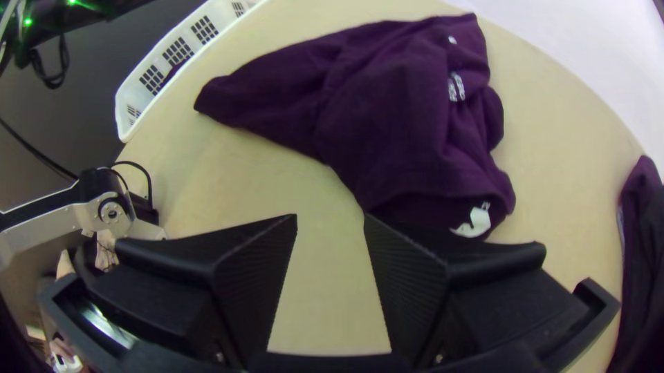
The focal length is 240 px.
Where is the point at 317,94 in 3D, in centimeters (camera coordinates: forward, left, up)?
(26.5, 1.8, 7.3)

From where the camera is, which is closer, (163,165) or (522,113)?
(522,113)

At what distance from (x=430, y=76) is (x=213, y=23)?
89.2cm

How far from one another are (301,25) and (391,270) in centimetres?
46.3

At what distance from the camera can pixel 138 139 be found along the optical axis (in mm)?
390

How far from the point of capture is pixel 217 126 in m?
0.341

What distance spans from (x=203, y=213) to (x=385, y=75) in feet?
0.916

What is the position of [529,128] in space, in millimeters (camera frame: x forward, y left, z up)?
(238, -266, 41)

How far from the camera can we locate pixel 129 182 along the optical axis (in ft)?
1.135

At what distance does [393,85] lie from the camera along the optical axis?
197mm

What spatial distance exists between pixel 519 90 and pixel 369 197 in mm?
287

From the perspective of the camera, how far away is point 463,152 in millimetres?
172

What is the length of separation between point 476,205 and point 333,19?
406 mm

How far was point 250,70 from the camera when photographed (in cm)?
29.1

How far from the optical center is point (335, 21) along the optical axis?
39.9 centimetres

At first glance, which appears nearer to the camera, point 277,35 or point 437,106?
point 437,106

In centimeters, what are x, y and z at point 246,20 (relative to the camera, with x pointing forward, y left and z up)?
(48.4, 21.1, 33.9)

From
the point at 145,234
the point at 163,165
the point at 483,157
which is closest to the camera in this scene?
the point at 483,157

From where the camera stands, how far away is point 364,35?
281mm

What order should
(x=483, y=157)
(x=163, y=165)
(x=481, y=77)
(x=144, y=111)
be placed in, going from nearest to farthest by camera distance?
(x=483, y=157), (x=481, y=77), (x=163, y=165), (x=144, y=111)

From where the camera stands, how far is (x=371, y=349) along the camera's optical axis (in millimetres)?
178

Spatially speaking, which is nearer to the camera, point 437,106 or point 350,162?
point 437,106

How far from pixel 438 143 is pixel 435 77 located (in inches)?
2.43
